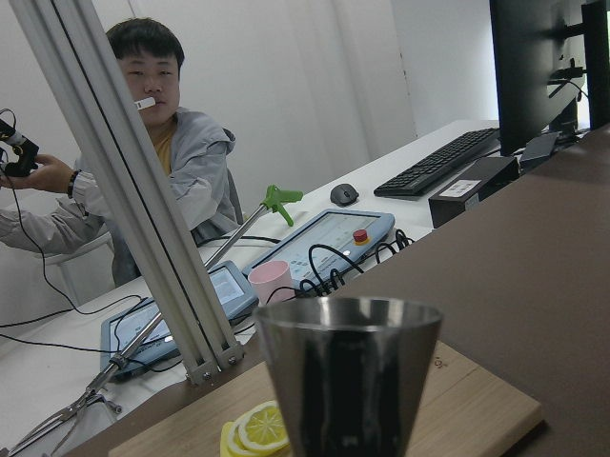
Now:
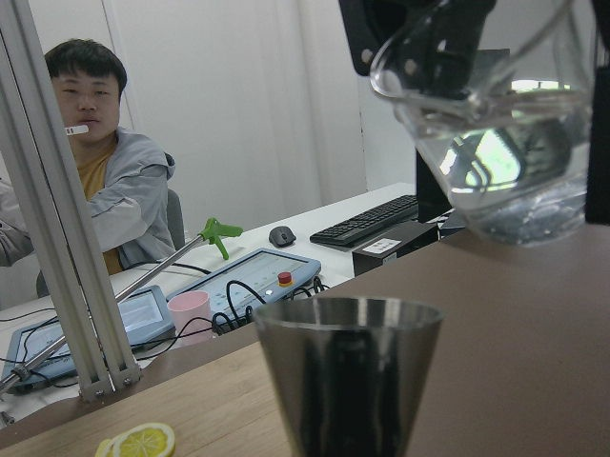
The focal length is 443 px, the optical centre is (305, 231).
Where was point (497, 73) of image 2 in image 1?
out of view
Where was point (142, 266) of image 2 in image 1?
[211, 242]
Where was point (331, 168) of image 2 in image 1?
[375, 118]
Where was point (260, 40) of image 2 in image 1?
out of view
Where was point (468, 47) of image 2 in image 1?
out of view
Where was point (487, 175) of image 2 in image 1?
out of view
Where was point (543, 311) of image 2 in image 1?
out of view
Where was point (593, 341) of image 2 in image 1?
out of view
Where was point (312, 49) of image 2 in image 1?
out of view
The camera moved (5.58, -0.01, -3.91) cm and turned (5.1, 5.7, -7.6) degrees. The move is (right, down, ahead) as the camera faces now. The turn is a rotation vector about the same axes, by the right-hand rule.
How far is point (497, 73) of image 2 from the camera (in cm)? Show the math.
Match in image 1: out of view, so can't triangulate
Depth ≈ 11.9 cm
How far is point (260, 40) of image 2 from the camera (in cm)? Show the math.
Match in image 1: out of view, so can't triangulate
Depth ≈ 260.8 cm
